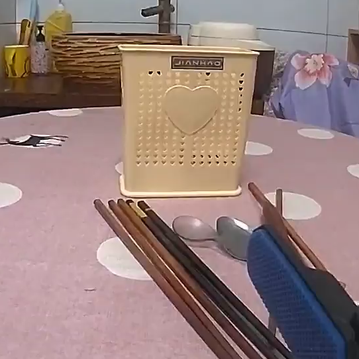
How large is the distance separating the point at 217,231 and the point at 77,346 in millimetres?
162

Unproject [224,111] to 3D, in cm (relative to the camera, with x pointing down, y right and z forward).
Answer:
(-6.7, 4.6, 40.8)

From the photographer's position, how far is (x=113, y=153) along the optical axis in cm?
55.9

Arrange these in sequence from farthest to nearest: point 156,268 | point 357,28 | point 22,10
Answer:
point 357,28, point 22,10, point 156,268

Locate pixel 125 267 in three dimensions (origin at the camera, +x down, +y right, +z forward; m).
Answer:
(0.068, -0.040, 0.307)

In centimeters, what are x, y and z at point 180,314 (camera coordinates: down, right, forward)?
(8.9, 0.3, 26.0)

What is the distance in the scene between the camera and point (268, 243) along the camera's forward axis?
0.11m

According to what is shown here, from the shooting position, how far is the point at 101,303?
26.2cm

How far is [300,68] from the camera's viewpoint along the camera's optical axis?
3.379 feet

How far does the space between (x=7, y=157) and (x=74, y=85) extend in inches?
23.12

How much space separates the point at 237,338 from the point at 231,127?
23.4 cm

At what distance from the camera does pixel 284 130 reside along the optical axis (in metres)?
0.73

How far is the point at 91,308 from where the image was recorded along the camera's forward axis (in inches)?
10.09

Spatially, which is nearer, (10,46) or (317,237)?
(317,237)

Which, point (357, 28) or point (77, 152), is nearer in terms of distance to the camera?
point (77, 152)

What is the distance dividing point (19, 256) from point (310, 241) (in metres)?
0.25

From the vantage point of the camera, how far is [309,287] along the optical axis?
8.9 cm

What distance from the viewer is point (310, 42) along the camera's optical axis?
1438 mm

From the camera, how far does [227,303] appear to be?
0.883ft

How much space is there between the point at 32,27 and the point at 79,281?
122.8 cm

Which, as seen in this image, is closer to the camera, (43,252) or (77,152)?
(43,252)

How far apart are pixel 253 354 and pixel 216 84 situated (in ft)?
0.85

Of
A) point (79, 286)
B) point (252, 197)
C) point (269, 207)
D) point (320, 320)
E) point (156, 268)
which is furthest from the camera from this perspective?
point (252, 197)
